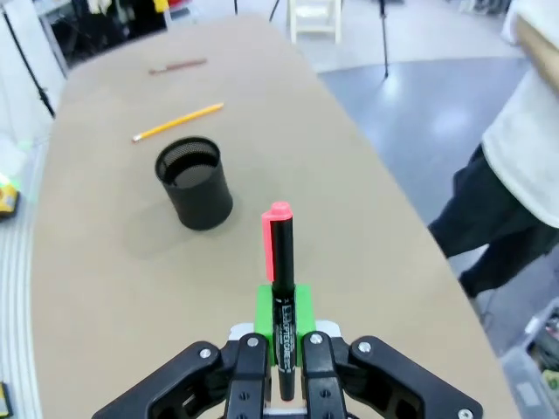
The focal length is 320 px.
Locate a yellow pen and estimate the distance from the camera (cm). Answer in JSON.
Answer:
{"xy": [179, 120], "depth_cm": 54.8}

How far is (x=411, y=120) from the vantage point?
193.0 cm

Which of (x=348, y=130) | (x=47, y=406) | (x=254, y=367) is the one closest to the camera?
(x=254, y=367)

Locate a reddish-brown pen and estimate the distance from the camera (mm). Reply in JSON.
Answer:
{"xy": [176, 65], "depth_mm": 658}

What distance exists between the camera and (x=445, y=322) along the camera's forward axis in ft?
1.15

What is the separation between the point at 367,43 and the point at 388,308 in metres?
2.74

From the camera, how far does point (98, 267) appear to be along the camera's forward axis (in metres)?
0.41

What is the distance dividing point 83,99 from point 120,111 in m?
0.16

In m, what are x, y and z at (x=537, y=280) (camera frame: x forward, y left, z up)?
(1.300, -1.418, -0.328)

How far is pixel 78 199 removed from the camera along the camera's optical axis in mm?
471

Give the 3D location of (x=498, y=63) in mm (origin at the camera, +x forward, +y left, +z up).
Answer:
(2481, -2325, 1669)

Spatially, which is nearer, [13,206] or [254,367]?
[254,367]

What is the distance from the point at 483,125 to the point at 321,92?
2.02 m

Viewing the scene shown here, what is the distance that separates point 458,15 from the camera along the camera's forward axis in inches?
122.38

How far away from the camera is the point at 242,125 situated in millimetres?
541

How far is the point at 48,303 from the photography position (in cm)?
37.4

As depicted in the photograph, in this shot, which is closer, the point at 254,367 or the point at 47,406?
the point at 254,367

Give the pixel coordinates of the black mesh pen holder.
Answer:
[194, 183]

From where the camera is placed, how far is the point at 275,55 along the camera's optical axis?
664mm

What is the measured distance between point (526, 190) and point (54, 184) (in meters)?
0.95
